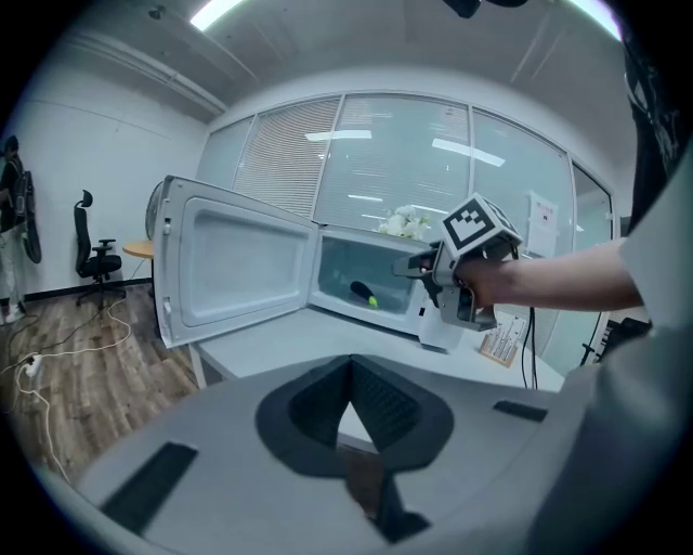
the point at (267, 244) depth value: 12.3 inches
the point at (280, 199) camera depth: 50.4 inches
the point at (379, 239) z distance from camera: 16.1 inches
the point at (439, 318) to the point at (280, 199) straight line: 56.8 inches
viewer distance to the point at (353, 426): 6.0 inches
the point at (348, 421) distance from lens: 6.3 inches
